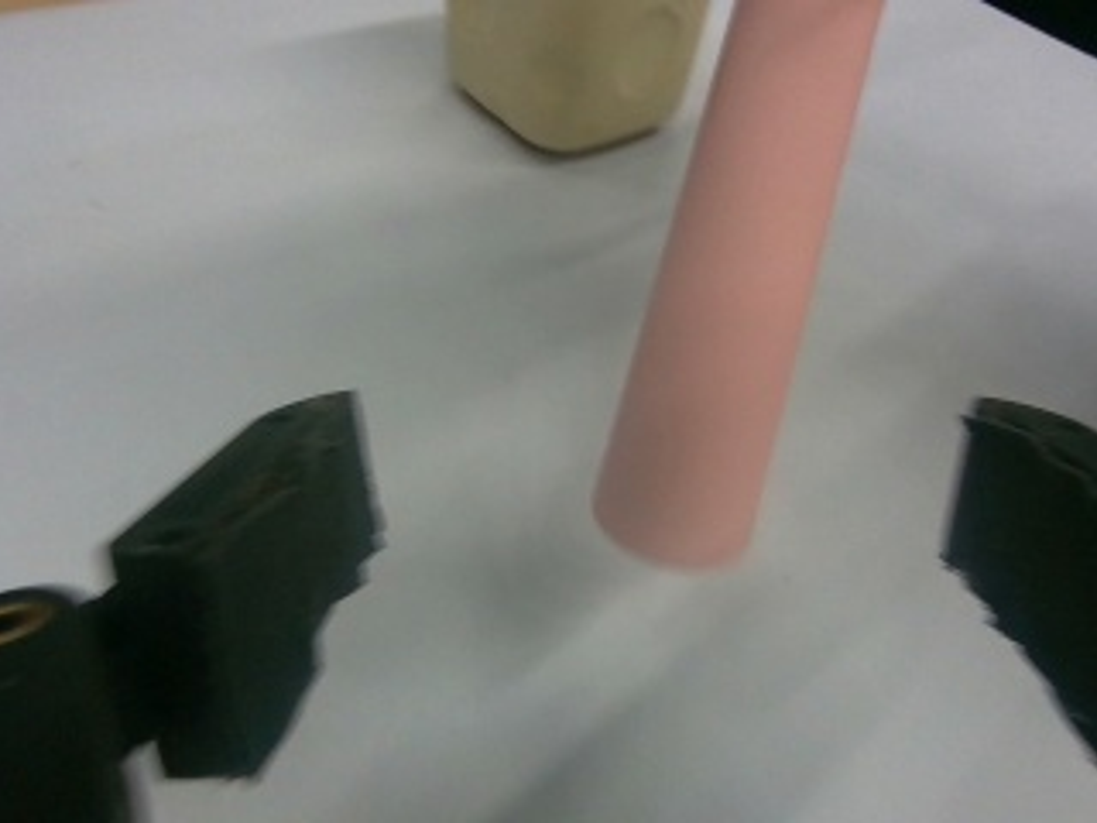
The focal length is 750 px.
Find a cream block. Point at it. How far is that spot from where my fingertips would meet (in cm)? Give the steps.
Where the fingertips would meet: pixel (653, 461), depth ~ 11.4 cm
Cream block: pixel (577, 66), depth ~ 26.1 cm
Forward = object depth - fingertip depth = 26.1 - 11.4 = 14.7 cm
Right of the fingertips ~ -1.4 cm
Down from the fingertips ~ -12.9 cm
Total distance = sqrt(forward**2 + right**2 + down**2) = sqrt(14.7**2 + (-1.4)**2 + (-12.9)**2) = 19.6 cm
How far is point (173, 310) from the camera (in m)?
0.216
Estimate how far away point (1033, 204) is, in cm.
33.5
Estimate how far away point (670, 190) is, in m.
0.295
